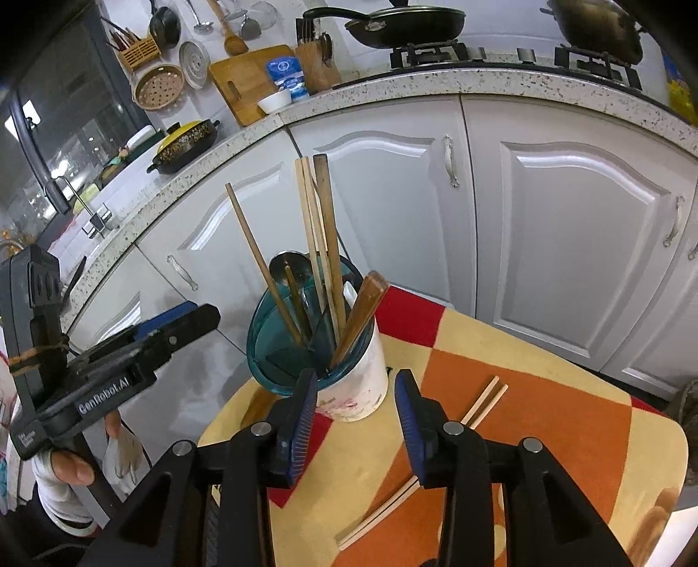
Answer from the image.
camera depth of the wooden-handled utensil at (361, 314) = 129 millimetres
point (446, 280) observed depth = 706 millimetres
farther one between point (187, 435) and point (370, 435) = Point (187, 435)
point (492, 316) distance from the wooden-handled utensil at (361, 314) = 695 millimetres
